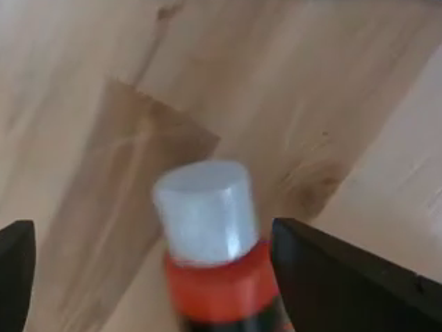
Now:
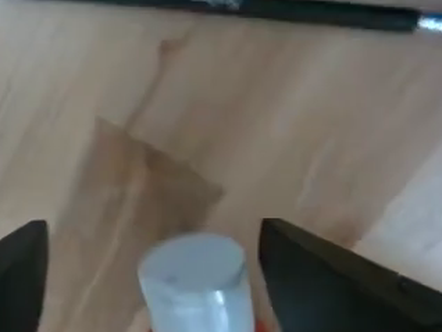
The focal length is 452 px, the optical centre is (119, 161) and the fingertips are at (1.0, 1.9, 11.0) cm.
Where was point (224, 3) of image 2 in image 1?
out of view
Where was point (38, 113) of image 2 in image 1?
[57, 75]
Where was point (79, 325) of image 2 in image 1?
[99, 265]
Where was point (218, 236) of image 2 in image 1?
[221, 161]
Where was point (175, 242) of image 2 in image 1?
[183, 168]
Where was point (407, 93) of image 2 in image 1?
[374, 46]
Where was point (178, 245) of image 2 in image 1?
[187, 169]
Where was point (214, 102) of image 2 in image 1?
[207, 59]
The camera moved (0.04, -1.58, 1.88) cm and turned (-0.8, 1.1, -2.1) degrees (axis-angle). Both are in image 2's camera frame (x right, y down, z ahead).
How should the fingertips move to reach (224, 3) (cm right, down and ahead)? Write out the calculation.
Same point in image 1: out of view, so can't triangulate
Depth by eye ~ 10.5 cm
Right of the camera = (x - centre x) * depth / focal length = (224 - 119) * 10.5 / 452 = 2.4 cm
Down from the camera = (y - centre y) * depth / focal length = (3 - 161) * 10.5 / 452 = -3.7 cm
From the fingertips = (right, down, depth) - fingertips = (2.4, -3.7, 10.5) - (1.0, 1.9, 11.0) = (1.4, -5.6, -0.5) cm
If I closed now, would that point be between the fingertips? no
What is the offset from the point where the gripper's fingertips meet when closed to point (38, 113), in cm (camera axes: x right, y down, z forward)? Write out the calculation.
Same point in image 1: (57, 75)
Lens distortion: small
With the camera's turn undone = (57, 75) rotated by (0.8, -1.1, 2.1) degrees = (51, 66)
Shift in y = 66 - 113 = -47 px
Pixels from centre = 66 - 161 = -95 px
Depth = (focal length * move down - pixels from centre * move ahead) / shift = (452 * (-1.58) - (-95) * 1.88) / (-47) = (-714.16 - (-178.6)) / (-47) = -535.56 / (-47) = 11.4 cm
Right of the camera = (x - centre x) * depth / focal length = (38 - 119) * 11.4 / 452 = -2.0 cm
Down from the camera = (y - centre y) * depth / focal length = (113 - 161) * 11.4 / 452 = -1.2 cm
From the fingertips = (right, down, depth) - fingertips = (-2.0, -1.2, 11.4) - (1.0, 1.9, 11.0) = (-3.0, -3.1, 0.4) cm
If I closed now, would that point be between the fingertips? no
